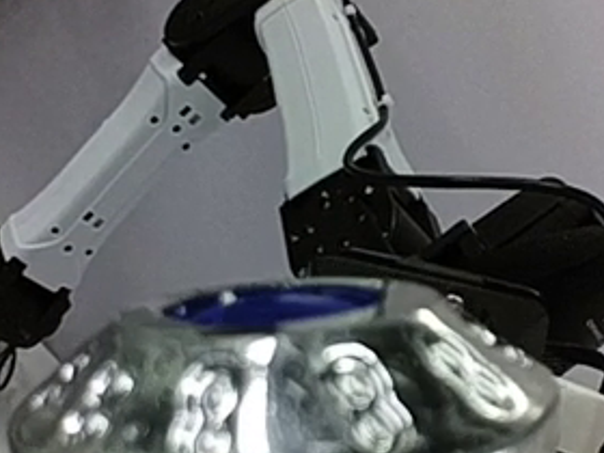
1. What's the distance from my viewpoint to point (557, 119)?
Maybe 70.1 centimetres.
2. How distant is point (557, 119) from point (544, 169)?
Best guess: 5.2 centimetres.
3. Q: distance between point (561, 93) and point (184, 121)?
That's roughly 38.2 centimetres.
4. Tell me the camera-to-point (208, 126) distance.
Looks like 52.8 centimetres.
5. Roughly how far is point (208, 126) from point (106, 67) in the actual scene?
They're about 25.2 centimetres apart.
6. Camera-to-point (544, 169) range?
Its depth is about 71.8 centimetres.
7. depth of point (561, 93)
Depth: 69.3 centimetres.
